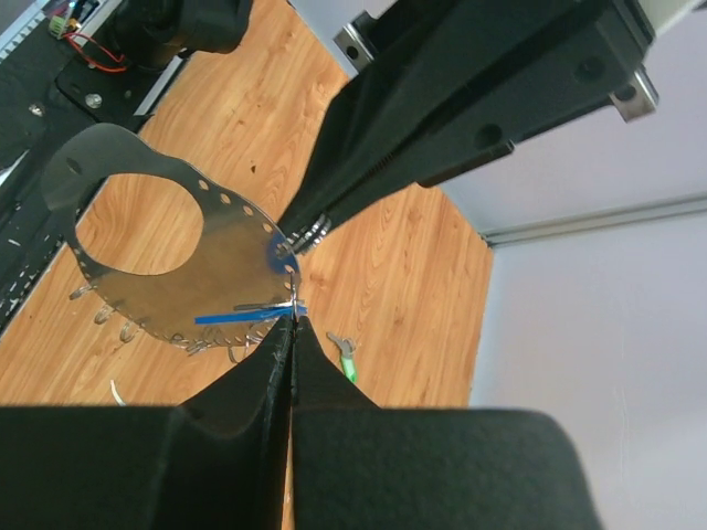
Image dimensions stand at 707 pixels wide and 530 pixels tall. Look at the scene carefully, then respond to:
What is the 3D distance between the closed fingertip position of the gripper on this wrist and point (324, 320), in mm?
483

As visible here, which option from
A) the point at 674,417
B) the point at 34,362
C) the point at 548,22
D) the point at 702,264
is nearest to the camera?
the point at 548,22

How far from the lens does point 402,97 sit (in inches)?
6.03

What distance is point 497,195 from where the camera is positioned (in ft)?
3.162

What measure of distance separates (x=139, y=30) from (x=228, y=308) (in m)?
0.355

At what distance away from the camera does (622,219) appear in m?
0.910

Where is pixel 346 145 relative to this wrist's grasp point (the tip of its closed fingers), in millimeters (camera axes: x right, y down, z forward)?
(16, -61, 20)

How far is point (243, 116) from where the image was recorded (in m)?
0.568

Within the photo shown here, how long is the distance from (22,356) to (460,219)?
2.507ft

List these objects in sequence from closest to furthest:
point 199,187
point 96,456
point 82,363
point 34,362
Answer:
point 96,456 < point 199,187 < point 34,362 < point 82,363

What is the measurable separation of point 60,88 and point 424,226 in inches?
23.32

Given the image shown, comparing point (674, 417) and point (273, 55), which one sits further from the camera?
point (674, 417)

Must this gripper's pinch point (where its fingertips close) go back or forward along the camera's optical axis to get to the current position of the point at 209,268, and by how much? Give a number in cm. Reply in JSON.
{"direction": "forward", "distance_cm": 2.3}

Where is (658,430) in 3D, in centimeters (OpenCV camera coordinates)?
(43.1, 23.4, 70.9)

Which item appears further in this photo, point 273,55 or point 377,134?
point 273,55

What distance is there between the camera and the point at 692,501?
2.120 ft

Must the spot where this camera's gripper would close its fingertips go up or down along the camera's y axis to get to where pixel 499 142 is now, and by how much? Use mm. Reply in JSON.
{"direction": "up", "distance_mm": 58}

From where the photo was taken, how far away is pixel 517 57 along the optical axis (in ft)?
0.477

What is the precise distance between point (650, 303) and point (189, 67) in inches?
30.67

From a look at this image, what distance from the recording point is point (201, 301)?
0.587ft

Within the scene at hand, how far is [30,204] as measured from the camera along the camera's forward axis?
0.380 m

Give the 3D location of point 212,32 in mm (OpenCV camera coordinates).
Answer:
(-120, -197, 391)

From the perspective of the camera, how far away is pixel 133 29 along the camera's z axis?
41.2 cm

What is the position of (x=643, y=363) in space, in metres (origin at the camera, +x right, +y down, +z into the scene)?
(0.443, 0.152, 0.767)

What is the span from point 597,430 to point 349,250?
0.470 meters

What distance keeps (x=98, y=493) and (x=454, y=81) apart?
0.484 feet

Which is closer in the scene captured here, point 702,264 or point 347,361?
point 347,361
